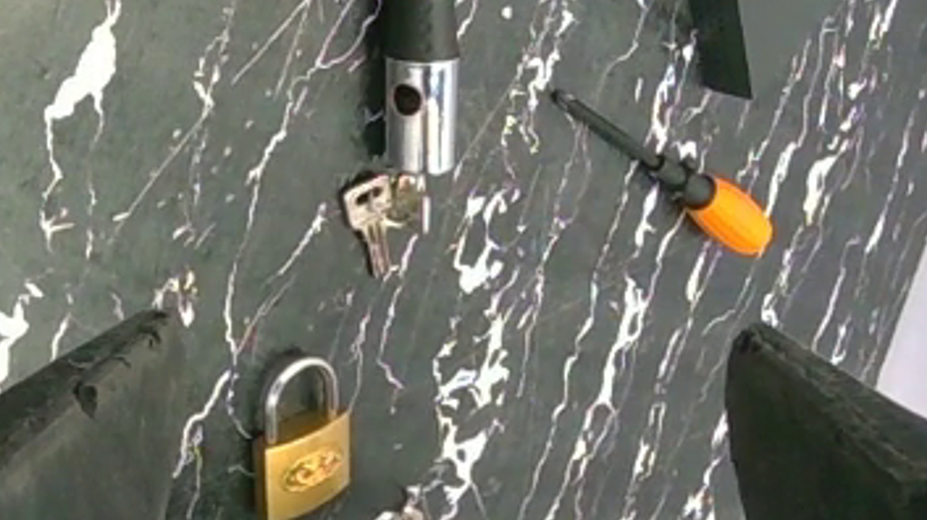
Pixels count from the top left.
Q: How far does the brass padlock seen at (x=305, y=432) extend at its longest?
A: 5.5cm
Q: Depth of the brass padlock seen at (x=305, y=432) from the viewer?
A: 38.5cm
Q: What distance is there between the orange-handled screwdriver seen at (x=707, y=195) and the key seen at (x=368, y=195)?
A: 21.2cm
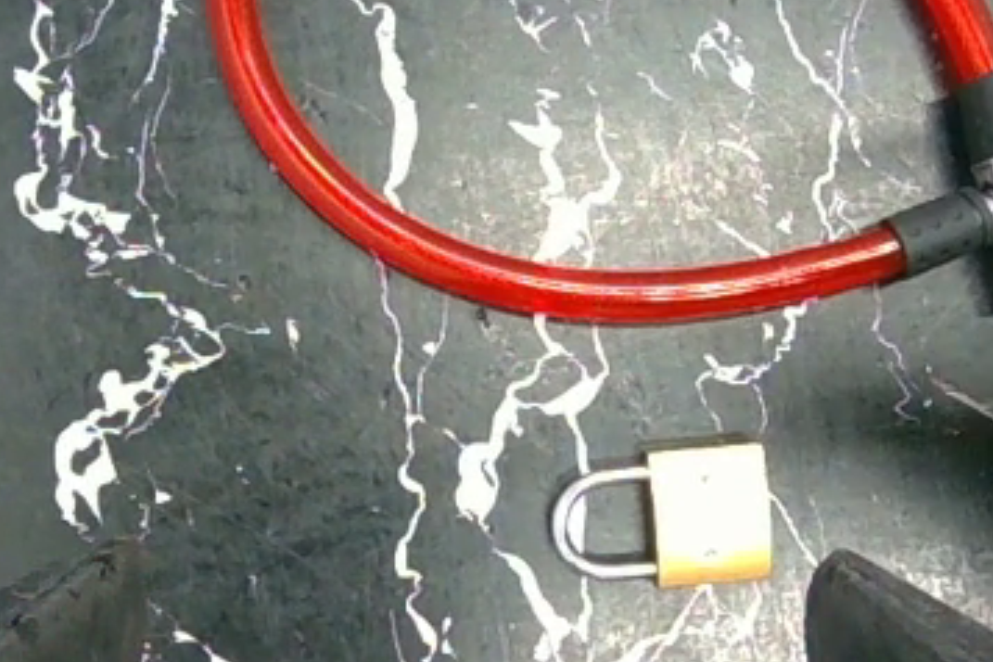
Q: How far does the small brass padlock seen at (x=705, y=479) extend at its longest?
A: 5.8cm
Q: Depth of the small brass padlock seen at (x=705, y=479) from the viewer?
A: 31.8cm
